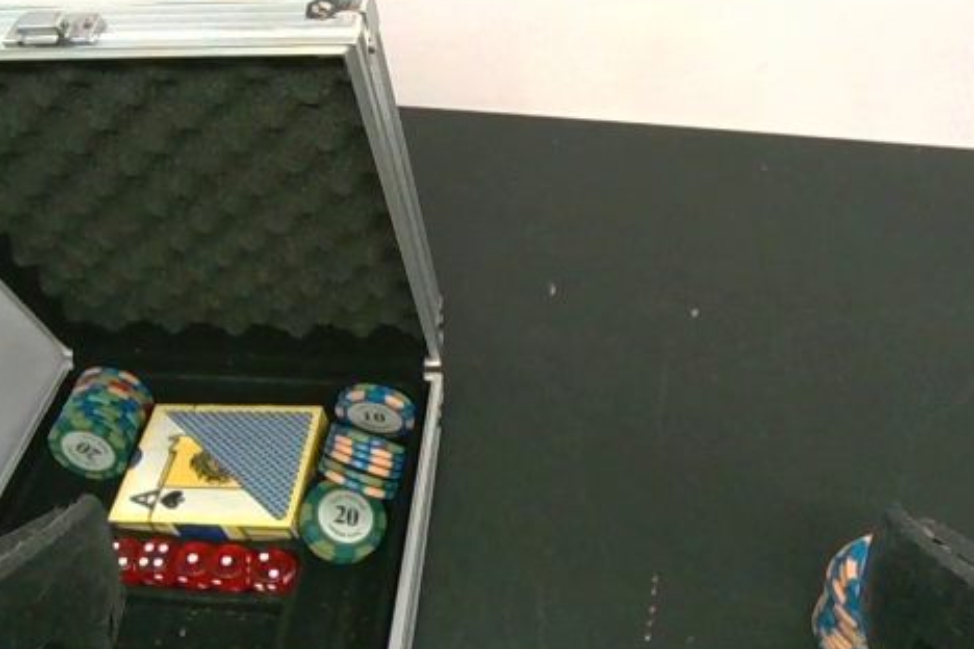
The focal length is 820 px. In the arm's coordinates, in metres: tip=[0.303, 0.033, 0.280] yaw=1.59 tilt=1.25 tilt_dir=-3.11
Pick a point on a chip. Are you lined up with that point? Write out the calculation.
Chip: pixel (344, 525)
Spot straight below the gripper: below the picture
Offset right in the picture ≈ -0.078 m
Offset up in the picture ≈ 0.143 m
Picture right, in the arm's axes = (cos(yaw), sin(yaw)) = (cos(1.59), sin(1.59)) = (-0.019, 1.000)
Picture up, in the arm's axes = (-sin(yaw), cos(yaw)) = (-1.000, -0.019)
Move = offset right × picture right + offset up × picture up = -0.078 × (-0.019, 1.000) + 0.143 × (-1.000, -0.019) = (-0.142, -0.081) m
Goal = tip + move = (0.303, 0.033) + (-0.142, -0.081) = (0.161, -0.048) m
Length of the move = √((-0.142)² + (-0.081)²) = 0.163 m
Lined up (within 0.02 m)? 0.163 ≥ 0.02, so no
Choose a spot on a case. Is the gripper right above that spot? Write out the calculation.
Case: pixel (173, 171)
Spot straight below the gripper: below the picture
Offset right in the picture ≈ -0.133 m
Offset up in the picture ≈ 0.216 m
Picture right, in the arm's axes = (cos(yaw), sin(yaw)) = (cos(1.59), sin(1.59)) = (-0.019, 1.000)
Picture up, in the arm's axes = (-sin(yaw), cos(yaw)) = (-1.000, -0.019)
Move = offset right × picture right + offset up × picture up = -0.133 × (-0.019, 1.000) + 0.216 × (-1.000, -0.019) = (-0.213, -0.137) m
Goal = tip + move = (0.303, 0.033) + (-0.213, -0.137) = (0.090, -0.104) m
Length of the move = √((-0.213)² + (-0.137)²) = 0.253 m
Lined up (within 0.02 m)? 0.253 ≥ 0.02, so no
